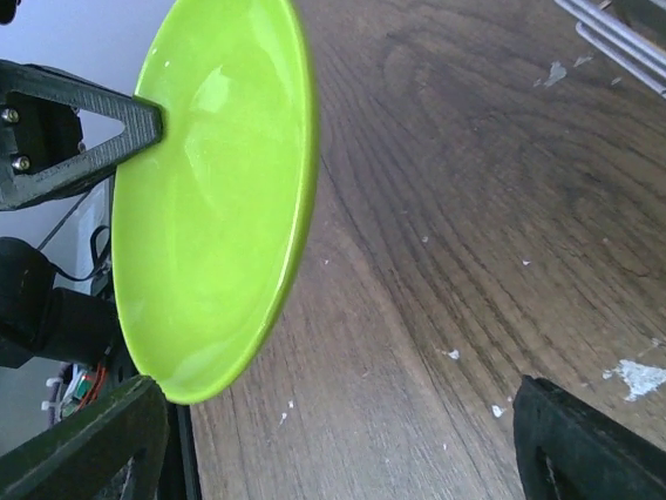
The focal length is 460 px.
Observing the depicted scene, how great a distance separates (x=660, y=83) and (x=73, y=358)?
46.2 cm

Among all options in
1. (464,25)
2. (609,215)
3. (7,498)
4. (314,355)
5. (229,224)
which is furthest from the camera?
(464,25)

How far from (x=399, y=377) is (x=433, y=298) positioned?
0.149 ft

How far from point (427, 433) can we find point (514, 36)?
23.6 cm

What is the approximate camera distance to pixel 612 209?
8.11 inches

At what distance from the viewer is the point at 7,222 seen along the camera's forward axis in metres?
0.655

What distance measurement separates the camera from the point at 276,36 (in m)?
0.150

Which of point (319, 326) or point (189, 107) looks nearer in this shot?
point (189, 107)

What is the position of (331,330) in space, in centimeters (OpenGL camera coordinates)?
(-0.1, -4.9, -28.4)

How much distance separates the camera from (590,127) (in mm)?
226

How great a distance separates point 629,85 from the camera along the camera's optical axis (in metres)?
0.222

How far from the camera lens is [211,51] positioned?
0.597 feet

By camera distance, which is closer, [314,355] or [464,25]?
[314,355]

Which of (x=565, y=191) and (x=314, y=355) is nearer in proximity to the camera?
(x=565, y=191)

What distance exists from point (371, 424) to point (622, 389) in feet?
0.390

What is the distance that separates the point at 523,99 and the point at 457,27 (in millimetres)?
89

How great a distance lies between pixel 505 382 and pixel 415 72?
218mm

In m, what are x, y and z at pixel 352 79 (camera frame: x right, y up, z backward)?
(0.016, 0.137, -0.363)

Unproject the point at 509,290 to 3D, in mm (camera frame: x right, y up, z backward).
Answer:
(86, -20, -223)

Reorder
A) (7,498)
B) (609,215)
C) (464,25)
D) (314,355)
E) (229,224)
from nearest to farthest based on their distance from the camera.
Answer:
(7,498), (229,224), (609,215), (314,355), (464,25)

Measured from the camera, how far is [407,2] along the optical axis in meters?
0.356

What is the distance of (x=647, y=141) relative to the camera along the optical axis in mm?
207

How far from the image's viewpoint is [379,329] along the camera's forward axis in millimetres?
262
